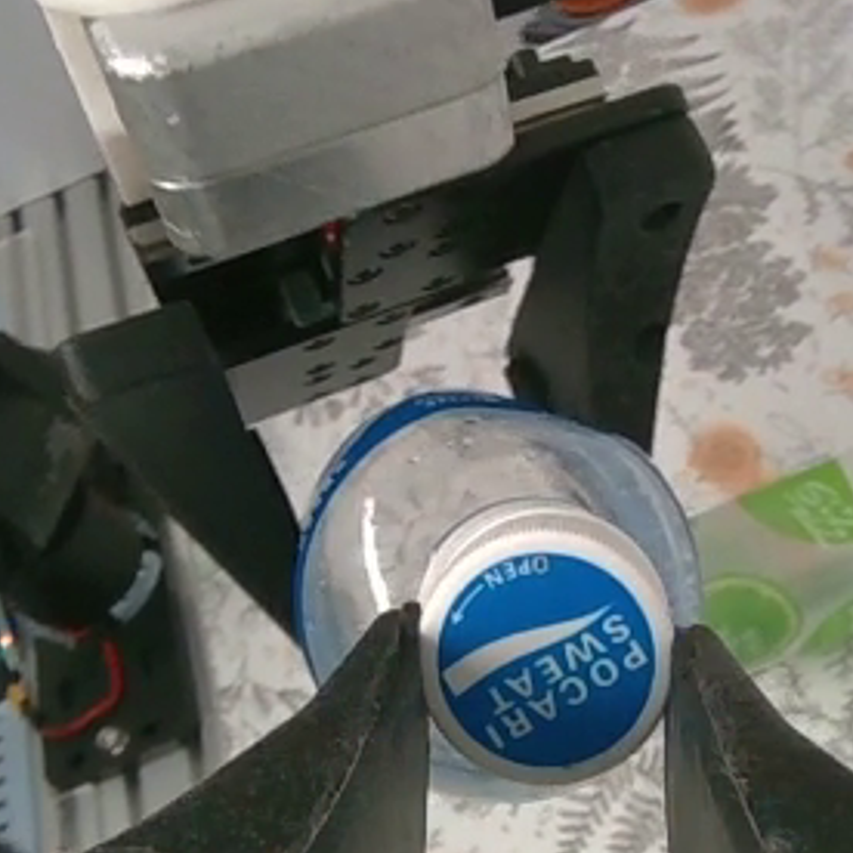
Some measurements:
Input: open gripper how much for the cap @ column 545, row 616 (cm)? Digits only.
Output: 2.8
